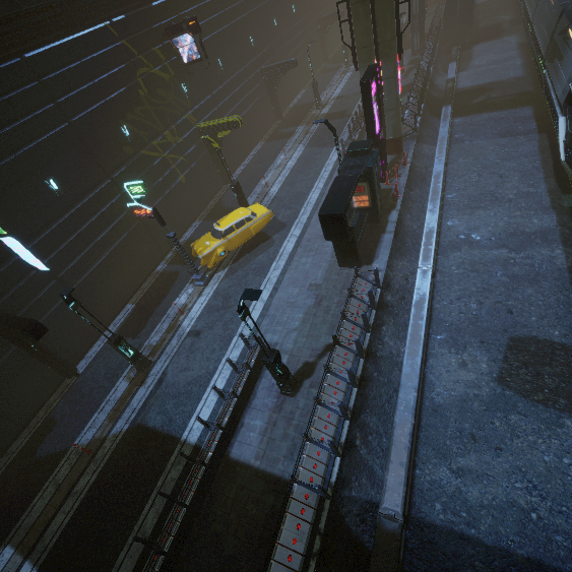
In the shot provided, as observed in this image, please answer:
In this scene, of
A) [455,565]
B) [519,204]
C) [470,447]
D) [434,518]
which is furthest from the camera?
[519,204]

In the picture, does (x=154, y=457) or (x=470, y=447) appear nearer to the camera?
(x=470, y=447)

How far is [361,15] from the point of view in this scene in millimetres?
17200

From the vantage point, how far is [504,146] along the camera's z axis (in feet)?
68.6

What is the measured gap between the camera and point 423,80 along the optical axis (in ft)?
93.5

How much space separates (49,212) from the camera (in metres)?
15.7

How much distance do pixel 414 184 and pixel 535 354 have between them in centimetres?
1212

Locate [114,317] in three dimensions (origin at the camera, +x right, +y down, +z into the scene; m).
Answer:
(-10.20, 1.87, 19.14)

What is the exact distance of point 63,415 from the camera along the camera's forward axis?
15.1m

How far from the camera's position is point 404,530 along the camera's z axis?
946cm

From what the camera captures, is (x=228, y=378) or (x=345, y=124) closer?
(x=228, y=378)

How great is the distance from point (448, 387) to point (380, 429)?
2955mm

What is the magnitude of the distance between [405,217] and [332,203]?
21.8ft

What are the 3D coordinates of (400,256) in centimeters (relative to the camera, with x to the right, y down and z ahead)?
(577, -149, 1647)

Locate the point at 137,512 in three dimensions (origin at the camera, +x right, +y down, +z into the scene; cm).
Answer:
(-509, 776, 1112)

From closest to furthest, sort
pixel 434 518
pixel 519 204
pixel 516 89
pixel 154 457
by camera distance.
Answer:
pixel 434 518
pixel 154 457
pixel 519 204
pixel 516 89

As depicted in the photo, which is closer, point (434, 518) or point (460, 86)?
point (434, 518)

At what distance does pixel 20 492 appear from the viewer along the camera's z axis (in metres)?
13.0

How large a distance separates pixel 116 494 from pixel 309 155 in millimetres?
24346

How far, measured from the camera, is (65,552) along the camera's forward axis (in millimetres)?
10928

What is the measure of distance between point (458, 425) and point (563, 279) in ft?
25.7

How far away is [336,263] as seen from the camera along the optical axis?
54.3 feet

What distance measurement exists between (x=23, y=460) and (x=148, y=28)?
79.7 ft
